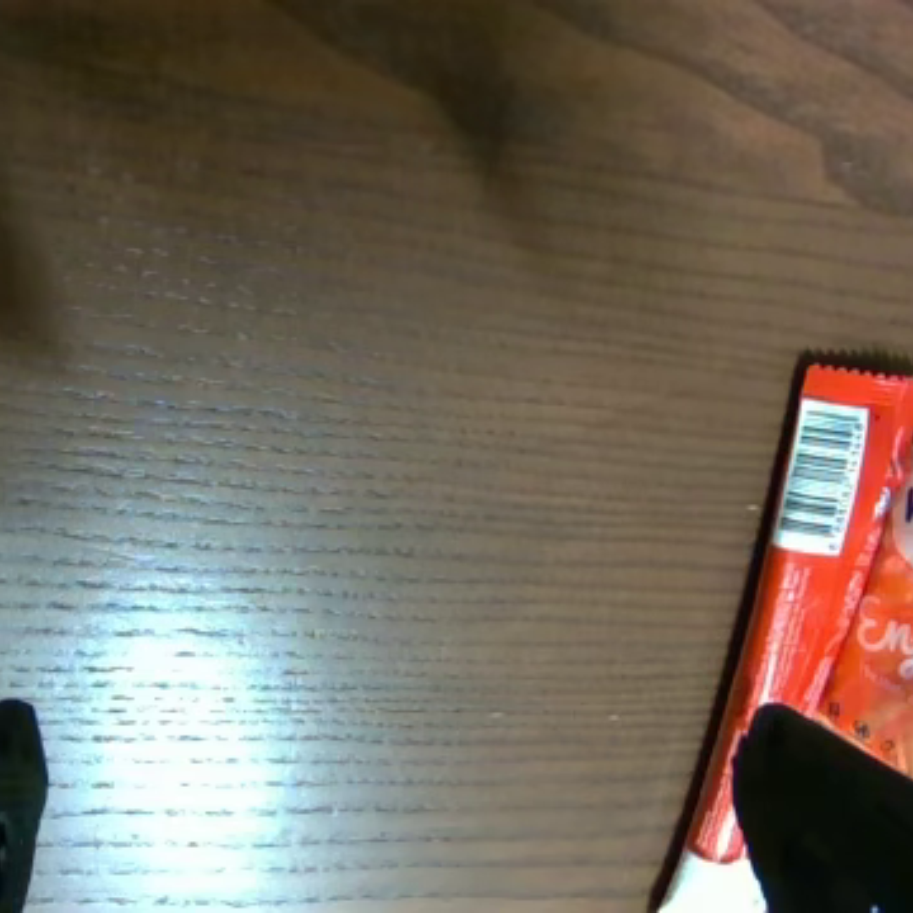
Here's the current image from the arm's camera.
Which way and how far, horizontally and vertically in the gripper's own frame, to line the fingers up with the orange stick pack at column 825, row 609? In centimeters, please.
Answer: Right by 10.2 centimeters / down by 4.2 centimeters.
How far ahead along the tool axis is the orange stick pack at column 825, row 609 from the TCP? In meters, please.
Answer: 0.083 meters.
